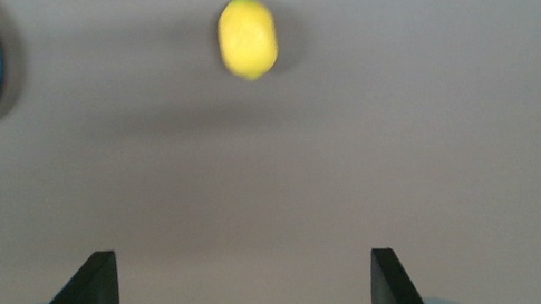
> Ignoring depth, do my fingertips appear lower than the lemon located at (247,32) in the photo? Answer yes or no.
Yes.
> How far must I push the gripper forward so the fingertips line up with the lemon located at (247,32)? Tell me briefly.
29.9 cm more.
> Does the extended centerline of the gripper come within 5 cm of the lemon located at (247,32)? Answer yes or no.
no
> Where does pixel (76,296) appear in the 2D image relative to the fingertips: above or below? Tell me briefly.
In the 2D image, pixel (76,296) is below the fingertips.
